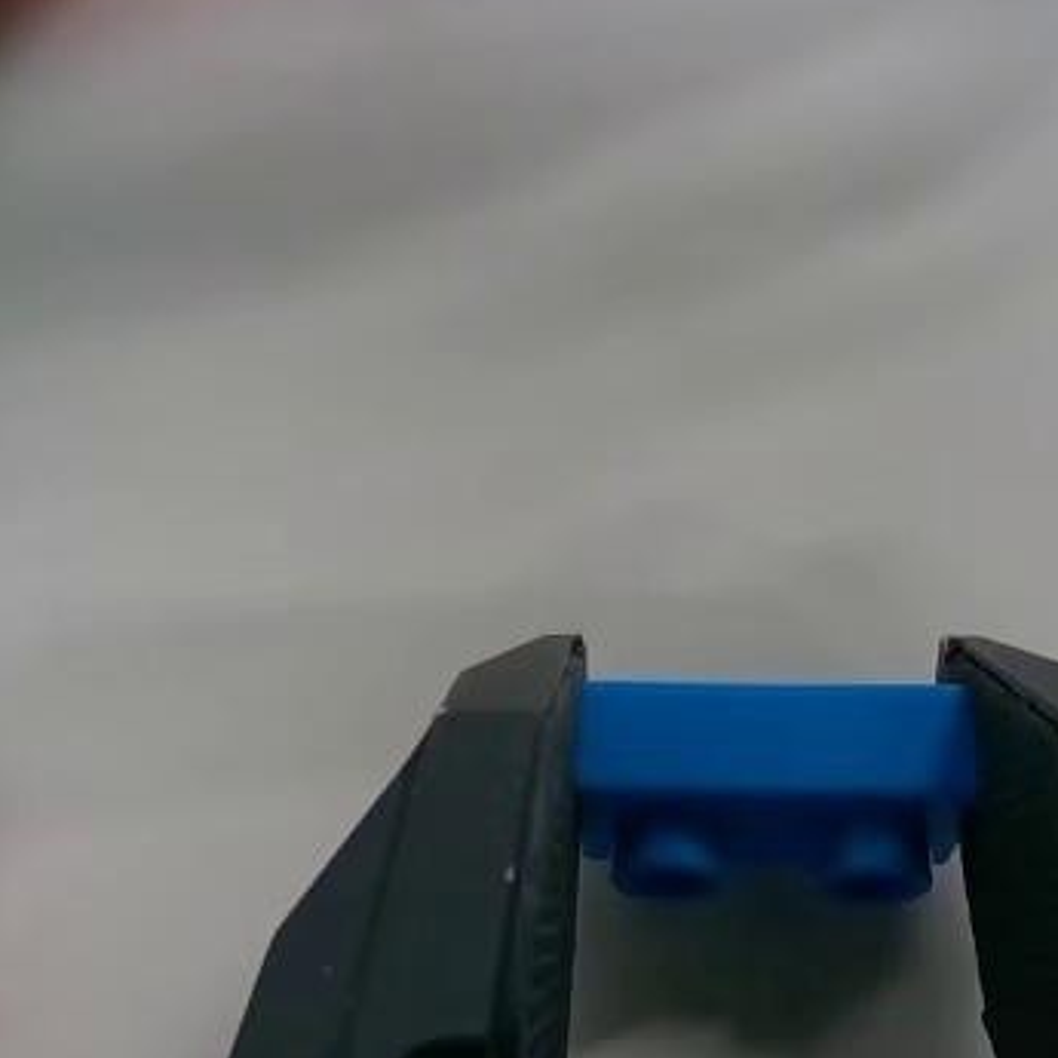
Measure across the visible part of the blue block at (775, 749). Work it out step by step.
Actual size ≈ 1.6 cm
Edges: (774, 864), (777, 683)
Apparent size = √((777 - 774)² + (864 - 683)²) = 181 px
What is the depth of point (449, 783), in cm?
7.8
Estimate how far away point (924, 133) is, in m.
0.17
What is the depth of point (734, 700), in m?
0.10
